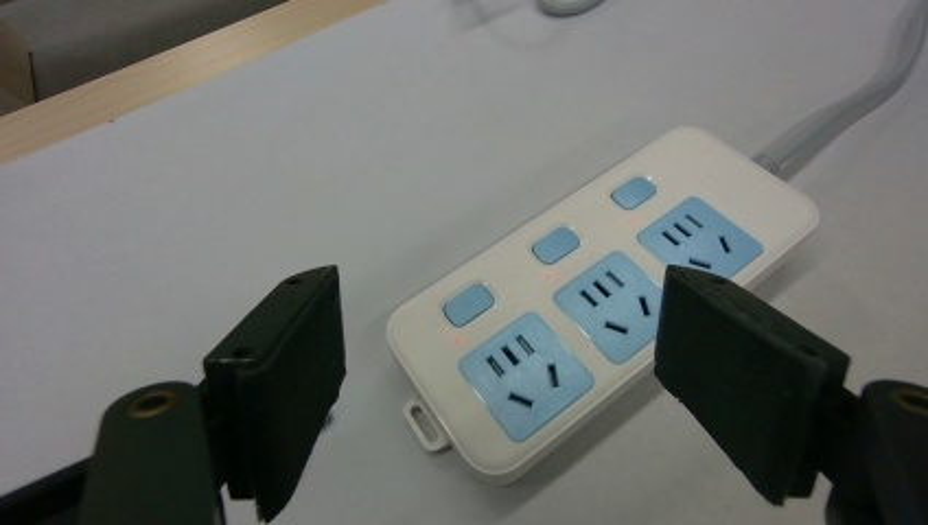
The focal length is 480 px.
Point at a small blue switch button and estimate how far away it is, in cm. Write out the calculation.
Location: (471, 300)
Endpoints: (448, 319), (487, 291)
Size in pixels = sqrt((487 - 448)**2 + (319 - 291)**2) = 48 px
True size ~ 1.8 cm
Depth = focal length * true size / size in pixels = 480 * 1.8 / 48 = 18.0 cm
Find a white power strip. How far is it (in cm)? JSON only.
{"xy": [519, 337], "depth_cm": 16.9}
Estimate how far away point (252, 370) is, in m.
0.066
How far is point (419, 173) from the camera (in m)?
0.256
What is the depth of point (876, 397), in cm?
6.3
